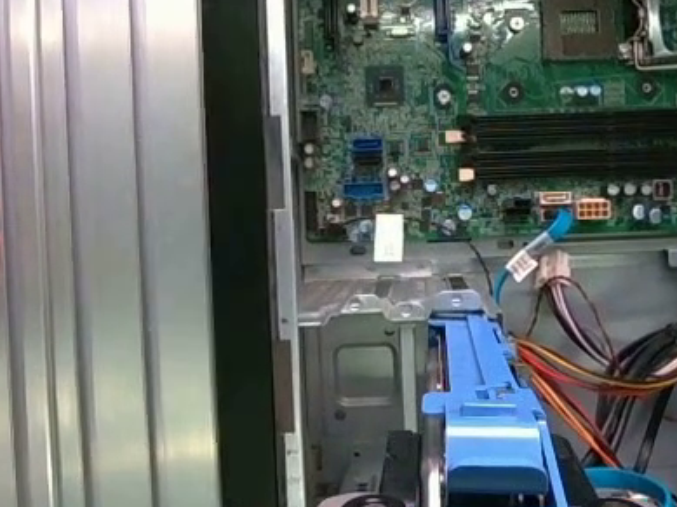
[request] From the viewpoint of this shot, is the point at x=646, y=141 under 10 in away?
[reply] No
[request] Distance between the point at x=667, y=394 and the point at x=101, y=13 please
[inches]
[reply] 15.7 in
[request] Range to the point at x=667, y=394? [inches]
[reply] 15.0 in
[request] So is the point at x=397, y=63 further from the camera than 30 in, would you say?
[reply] No
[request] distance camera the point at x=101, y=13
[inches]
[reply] 16.3 in
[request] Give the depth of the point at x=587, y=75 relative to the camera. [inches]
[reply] 14.3 in
